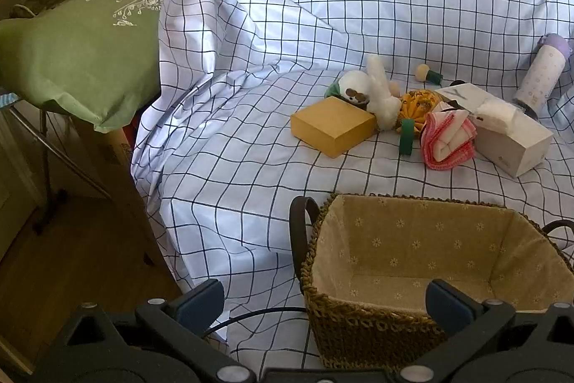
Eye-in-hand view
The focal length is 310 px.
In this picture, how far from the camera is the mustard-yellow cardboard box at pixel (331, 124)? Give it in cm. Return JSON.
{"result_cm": 39.3}

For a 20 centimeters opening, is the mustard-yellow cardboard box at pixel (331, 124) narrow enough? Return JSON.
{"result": true}

